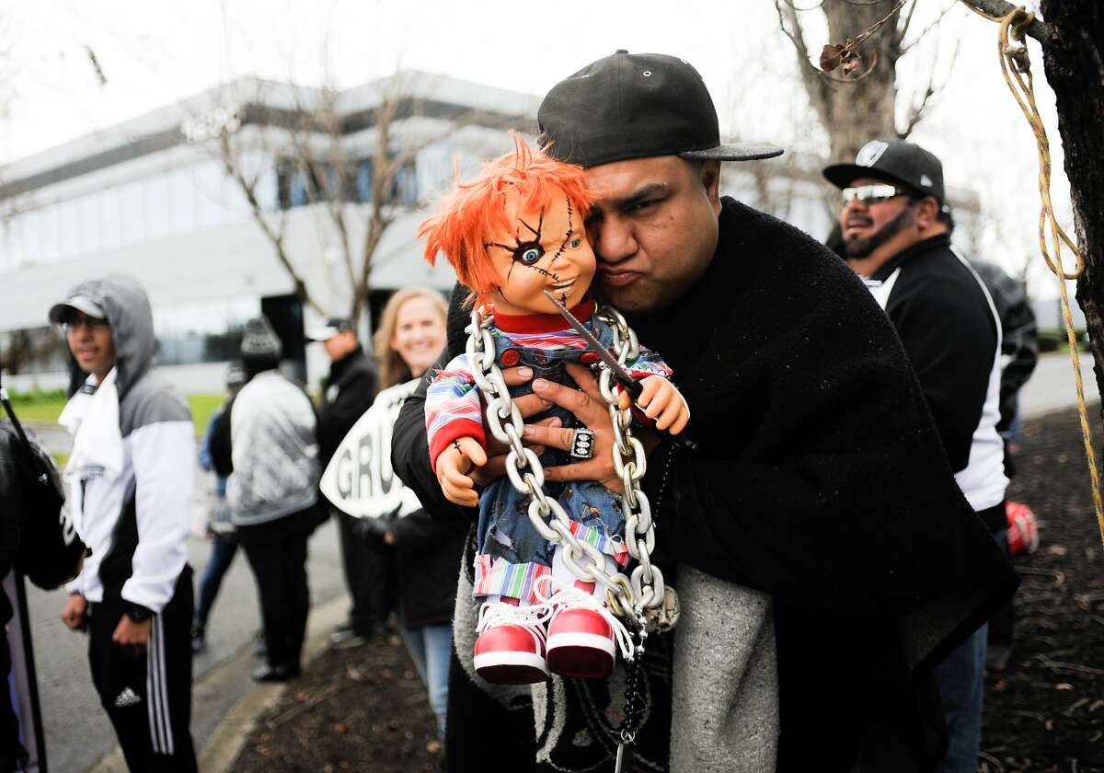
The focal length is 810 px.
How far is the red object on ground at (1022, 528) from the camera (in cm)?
441.0
